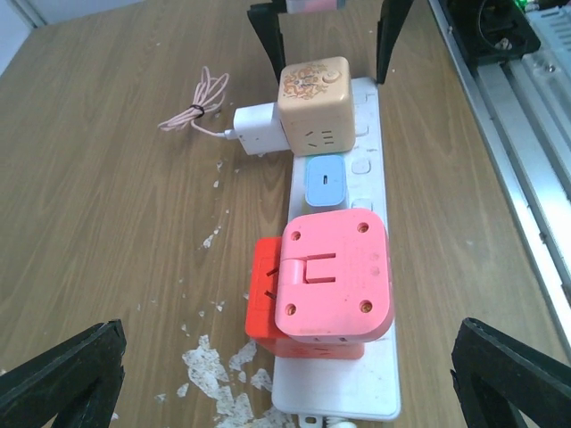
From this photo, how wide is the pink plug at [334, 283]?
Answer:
roughly 5.5 cm
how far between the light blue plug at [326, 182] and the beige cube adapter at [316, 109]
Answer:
roughly 6.2 cm
